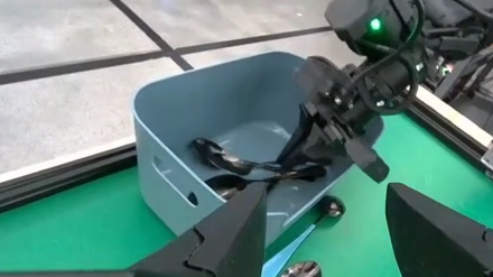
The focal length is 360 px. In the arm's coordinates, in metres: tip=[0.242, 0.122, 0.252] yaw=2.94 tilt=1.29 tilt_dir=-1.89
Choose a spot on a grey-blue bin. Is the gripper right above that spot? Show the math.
Grey-blue bin: at (229, 102)
Where the gripper would land: below the picture
Offset right in the picture: about -0.028 m
Offset up in the picture: about 0.323 m
Picture right, in the arm's axes = (cos(yaw), sin(yaw)) = (cos(2.94), sin(2.94)) = (-0.980, 0.200)
Picture up, in the arm's axes = (-sin(yaw), cos(yaw)) = (-0.200, -0.980)
Move = offset right * picture right + offset up * picture up = -0.028 * (-0.980, 0.200) + 0.323 * (-0.200, -0.980) = (-0.037, -0.322) m
Target = tip + move = (0.242, 0.122) + (-0.037, -0.322) = (0.205, -0.200) m
Length of the move = sqrt((-0.037)^2 + (-0.322)^2) = 0.324 m
Lined up (within 0.02 m)? 0.324 >= 0.02, so no
